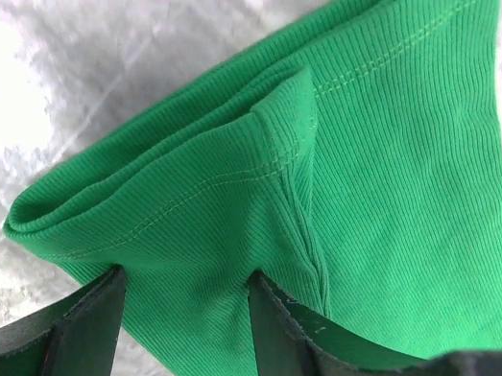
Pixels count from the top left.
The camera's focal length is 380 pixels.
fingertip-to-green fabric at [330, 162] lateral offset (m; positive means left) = -0.058
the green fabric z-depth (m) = 0.151
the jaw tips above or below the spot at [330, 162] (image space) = below
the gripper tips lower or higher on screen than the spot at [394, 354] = higher
